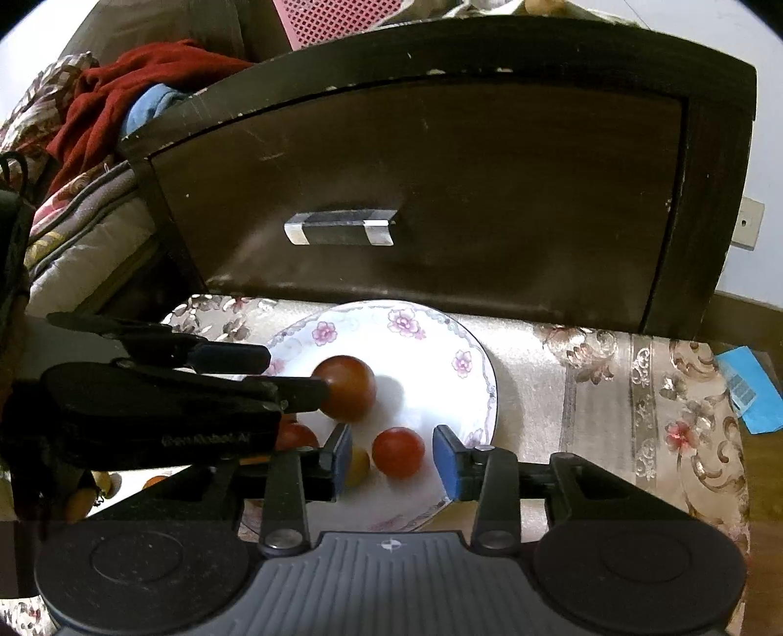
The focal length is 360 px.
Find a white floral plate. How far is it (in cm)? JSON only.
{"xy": [392, 323], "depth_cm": 26.3}
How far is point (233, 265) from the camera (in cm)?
34.7
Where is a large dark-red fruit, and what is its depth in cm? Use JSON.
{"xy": [350, 387], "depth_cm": 20.8}
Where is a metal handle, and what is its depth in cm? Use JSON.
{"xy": [340, 228], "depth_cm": 24.4}
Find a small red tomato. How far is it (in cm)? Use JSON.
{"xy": [398, 451], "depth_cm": 18.1}
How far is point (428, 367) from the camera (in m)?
0.240
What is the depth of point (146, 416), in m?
0.085
